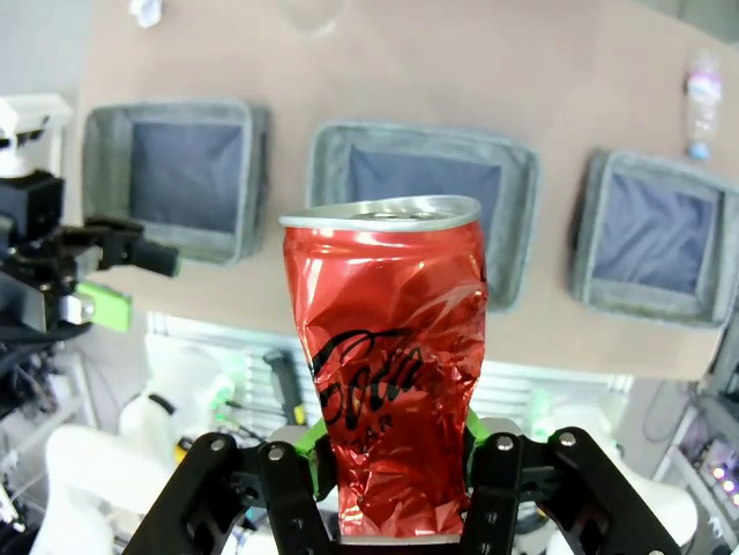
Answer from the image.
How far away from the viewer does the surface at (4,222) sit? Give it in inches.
8.2 in

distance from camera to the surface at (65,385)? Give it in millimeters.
1848 mm

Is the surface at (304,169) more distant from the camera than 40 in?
no

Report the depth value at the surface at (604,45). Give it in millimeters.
471 mm

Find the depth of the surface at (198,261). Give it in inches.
21.6 in

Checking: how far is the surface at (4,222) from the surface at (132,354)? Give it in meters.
1.832 m

